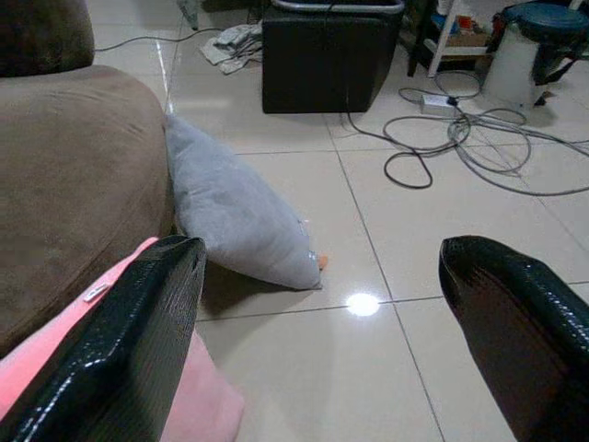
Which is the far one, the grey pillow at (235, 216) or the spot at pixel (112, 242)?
the grey pillow at (235, 216)

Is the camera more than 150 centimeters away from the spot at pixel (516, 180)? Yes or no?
no

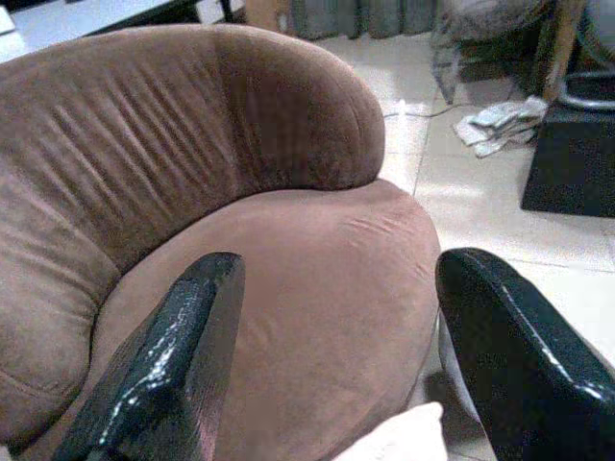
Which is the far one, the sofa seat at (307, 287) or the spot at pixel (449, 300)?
the sofa seat at (307, 287)

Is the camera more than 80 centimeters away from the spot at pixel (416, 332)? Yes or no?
no

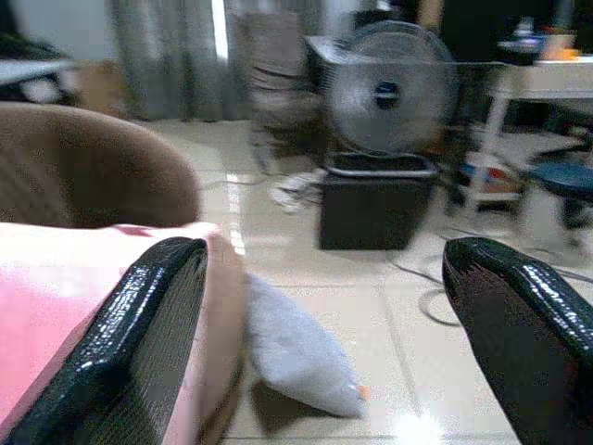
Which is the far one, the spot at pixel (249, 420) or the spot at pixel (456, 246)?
the spot at pixel (249, 420)

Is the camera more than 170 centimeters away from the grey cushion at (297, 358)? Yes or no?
no

